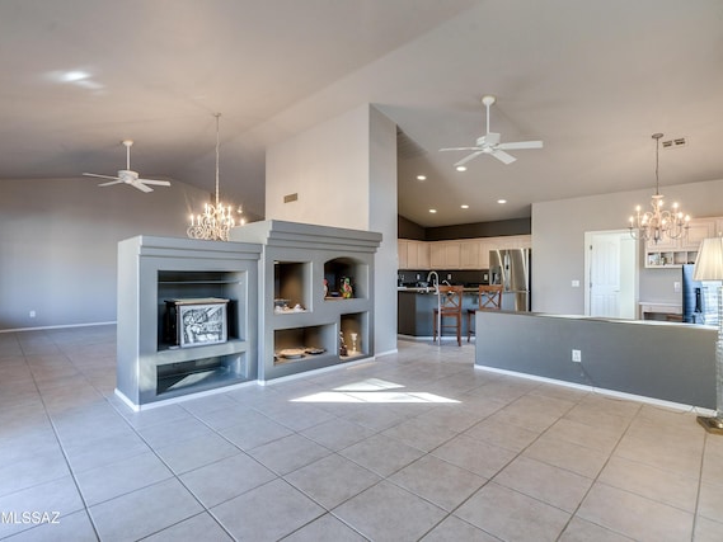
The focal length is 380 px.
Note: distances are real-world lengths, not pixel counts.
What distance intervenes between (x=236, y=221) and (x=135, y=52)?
7980 mm

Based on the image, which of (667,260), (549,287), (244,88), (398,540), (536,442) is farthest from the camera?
(549,287)

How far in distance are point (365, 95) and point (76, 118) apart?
12.3ft

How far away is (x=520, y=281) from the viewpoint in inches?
341

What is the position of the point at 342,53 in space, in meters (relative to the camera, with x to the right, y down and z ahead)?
(-0.21, -2.39, 4.22)

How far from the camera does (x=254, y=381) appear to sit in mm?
4174

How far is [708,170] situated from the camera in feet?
20.5

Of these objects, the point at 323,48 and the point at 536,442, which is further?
the point at 323,48

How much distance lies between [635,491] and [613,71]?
413cm

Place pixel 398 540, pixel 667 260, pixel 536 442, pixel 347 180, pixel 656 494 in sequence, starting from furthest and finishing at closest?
pixel 667 260
pixel 347 180
pixel 536 442
pixel 656 494
pixel 398 540

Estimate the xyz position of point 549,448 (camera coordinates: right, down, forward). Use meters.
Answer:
(1.28, 1.21, 2.64)

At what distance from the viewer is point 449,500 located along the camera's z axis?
2027mm

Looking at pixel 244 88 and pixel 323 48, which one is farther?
pixel 244 88

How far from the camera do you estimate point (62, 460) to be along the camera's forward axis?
242 centimetres

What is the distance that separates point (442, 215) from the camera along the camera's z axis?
9947 mm

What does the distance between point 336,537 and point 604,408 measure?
9.35ft

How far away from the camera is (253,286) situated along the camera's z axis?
13.6ft

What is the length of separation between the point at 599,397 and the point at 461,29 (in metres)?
3.84

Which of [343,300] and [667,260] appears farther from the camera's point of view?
[667,260]

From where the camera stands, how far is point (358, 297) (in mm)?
5320

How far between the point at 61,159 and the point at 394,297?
20.8 ft

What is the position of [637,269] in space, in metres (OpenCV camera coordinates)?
(5.14, -0.02, 7.23)

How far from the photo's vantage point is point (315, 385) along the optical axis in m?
4.16
